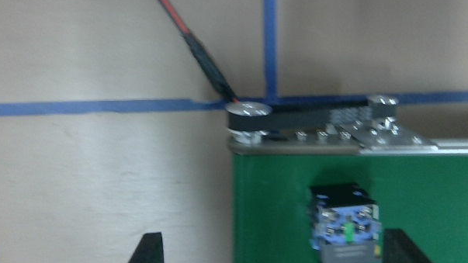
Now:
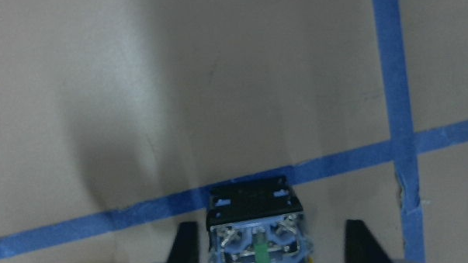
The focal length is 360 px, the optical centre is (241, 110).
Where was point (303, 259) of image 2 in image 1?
on the gripper
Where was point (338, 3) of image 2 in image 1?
out of view
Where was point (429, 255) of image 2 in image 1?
out of view
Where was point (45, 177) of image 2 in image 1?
out of view
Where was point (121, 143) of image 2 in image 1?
out of view
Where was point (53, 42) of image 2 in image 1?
out of view
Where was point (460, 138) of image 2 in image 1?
out of view
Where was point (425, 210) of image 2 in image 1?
out of view
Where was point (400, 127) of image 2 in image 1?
out of view
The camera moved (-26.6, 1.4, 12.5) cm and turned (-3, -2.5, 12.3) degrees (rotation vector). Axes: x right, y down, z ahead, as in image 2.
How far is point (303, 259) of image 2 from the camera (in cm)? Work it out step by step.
In image 1: it moves with the camera, so can't triangulate
Depth by eye ≈ 12.5 cm
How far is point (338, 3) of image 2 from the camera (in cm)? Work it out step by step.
In image 1: out of view, so can't triangulate
Depth by eye ≈ 13.3 cm
